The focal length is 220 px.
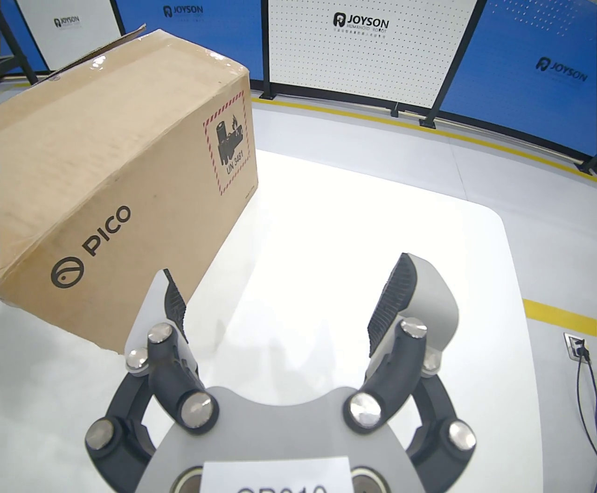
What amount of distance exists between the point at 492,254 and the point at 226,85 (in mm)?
418

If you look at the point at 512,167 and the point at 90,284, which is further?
the point at 512,167

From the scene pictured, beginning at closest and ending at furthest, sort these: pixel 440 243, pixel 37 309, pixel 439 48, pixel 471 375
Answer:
1. pixel 37 309
2. pixel 471 375
3. pixel 440 243
4. pixel 439 48

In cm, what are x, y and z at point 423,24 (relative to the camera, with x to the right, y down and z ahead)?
(97.2, -159.3, 144.9)

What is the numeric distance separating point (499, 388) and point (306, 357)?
7.99 inches

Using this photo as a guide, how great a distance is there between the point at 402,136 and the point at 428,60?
23.43 inches

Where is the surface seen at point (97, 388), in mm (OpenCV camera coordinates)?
(-186, 138, 213)

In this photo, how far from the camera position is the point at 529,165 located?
1666mm

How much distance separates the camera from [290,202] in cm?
36.7

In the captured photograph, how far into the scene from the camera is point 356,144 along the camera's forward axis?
5.461ft

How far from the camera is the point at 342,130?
176.8 centimetres

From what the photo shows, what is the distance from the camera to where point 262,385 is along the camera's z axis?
0.719 feet

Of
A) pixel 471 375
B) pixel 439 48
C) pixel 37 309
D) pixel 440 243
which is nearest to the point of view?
pixel 37 309

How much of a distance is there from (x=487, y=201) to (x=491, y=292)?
1511 mm

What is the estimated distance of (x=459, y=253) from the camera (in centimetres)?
31.6

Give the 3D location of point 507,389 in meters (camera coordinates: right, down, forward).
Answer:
(0.228, 0.148, 0.214)

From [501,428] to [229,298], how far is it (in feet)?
1.006

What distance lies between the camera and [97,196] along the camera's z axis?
5.28 inches

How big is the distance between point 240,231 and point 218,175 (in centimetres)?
9.2

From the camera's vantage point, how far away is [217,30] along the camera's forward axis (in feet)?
5.989

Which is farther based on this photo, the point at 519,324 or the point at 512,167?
the point at 512,167

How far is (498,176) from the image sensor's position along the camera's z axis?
60.43 inches

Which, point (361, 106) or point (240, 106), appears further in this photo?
point (361, 106)
